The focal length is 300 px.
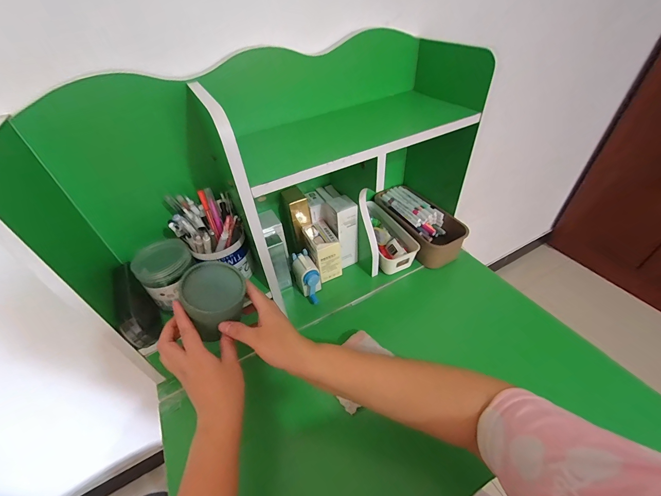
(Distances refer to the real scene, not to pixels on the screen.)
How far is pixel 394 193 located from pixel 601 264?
125.2 cm

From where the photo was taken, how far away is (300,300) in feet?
2.119

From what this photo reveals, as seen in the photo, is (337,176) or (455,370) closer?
(455,370)

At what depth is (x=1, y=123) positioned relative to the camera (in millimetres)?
358

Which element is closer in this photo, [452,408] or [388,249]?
[452,408]

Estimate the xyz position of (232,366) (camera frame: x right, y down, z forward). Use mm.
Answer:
(-126, 152, 381)

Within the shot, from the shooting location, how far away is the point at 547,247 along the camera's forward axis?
1.559 m

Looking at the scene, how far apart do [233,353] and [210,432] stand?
0.091 m

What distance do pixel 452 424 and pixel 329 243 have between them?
36.5 cm

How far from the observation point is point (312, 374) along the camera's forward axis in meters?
0.377

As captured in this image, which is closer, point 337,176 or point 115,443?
point 337,176

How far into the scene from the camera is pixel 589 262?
4.583 ft

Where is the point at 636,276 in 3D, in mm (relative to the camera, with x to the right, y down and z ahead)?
(1283, 121, 1239)

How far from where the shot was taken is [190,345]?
0.371m

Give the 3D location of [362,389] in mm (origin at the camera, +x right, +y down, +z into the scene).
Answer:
(40, 177, 369)

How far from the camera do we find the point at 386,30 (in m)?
0.543

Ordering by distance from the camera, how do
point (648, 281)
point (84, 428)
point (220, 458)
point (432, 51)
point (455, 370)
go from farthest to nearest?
point (648, 281) > point (84, 428) > point (432, 51) > point (455, 370) > point (220, 458)

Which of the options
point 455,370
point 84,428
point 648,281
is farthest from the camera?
point 648,281

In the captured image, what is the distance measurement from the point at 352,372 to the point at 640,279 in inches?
59.77

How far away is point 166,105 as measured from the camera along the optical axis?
0.449m

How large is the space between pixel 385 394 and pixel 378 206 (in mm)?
476

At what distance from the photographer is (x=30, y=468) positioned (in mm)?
819

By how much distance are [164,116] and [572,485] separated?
2.092 ft
